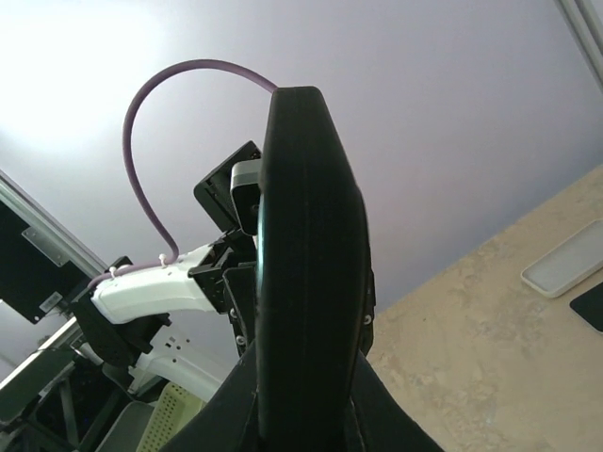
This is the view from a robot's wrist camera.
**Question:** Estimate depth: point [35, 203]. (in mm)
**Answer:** As far as I can tell, point [35, 203] is 772 millimetres from the camera.

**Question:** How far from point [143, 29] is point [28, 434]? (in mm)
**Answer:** The distance separating point [28, 434] and point [143, 29] is roughly 3488 millimetres.

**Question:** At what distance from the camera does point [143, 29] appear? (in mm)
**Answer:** The distance between the camera and point [143, 29] comes out to 644 millimetres.

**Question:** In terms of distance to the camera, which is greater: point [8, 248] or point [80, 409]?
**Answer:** Of point [8, 248] and point [80, 409], the one with the larger depth is point [80, 409].

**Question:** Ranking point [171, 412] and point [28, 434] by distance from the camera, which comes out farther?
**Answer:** Of the pair point [171, 412] and point [28, 434], the one farther out is point [28, 434].

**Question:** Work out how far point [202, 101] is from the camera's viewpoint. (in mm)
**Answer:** The camera is separated from point [202, 101] by 686 millimetres.

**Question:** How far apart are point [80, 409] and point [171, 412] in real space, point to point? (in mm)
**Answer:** The actual distance between point [80, 409] and point [171, 412] is close to 2873 millimetres.

